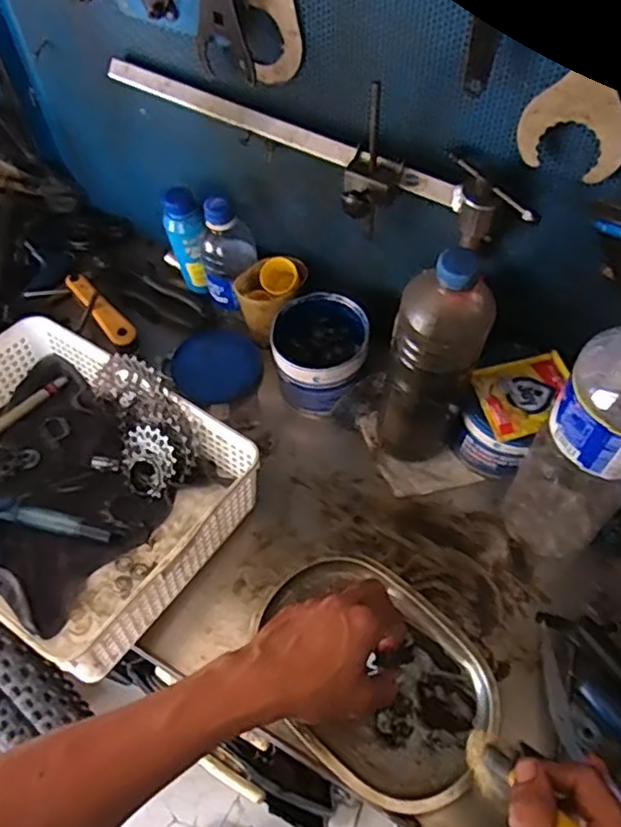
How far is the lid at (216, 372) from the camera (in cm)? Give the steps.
Opposite edges: (169, 367), (263, 367)
Real span ≈ 10.9 cm
Span in the image = 263 - 169 = 94 px
Focal length ≈ 640 px
Depth = focal length · real span / span in the image = 640 · 10.9 / 94 = 74.2 cm
